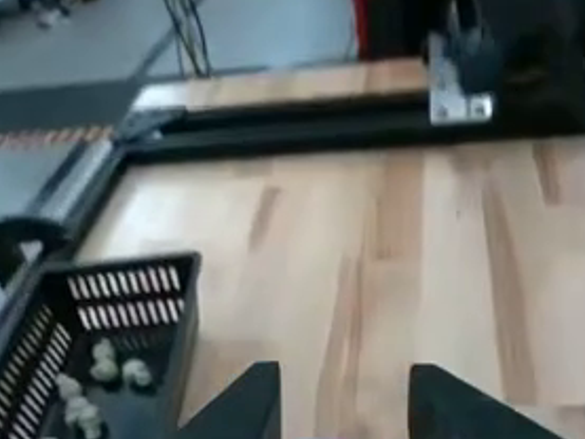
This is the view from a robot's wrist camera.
camera depth of the black basket seen at (79, 378): 42.2 centimeters
excess range of pixel (112, 89) relative to pixel (161, 296): 259.9 centimeters
estimated depth of pixel (3, 1): 392.6 centimeters
nearest to cam (pixel (478, 397)|pixel (319, 17)): Pixel (478, 397)
pixel (324, 302) depth value: 45.0 centimeters
pixel (68, 342) camera range: 44.2 centimeters
range the black basket seen at (79, 378) to pixel (478, 397): 37.6 centimeters
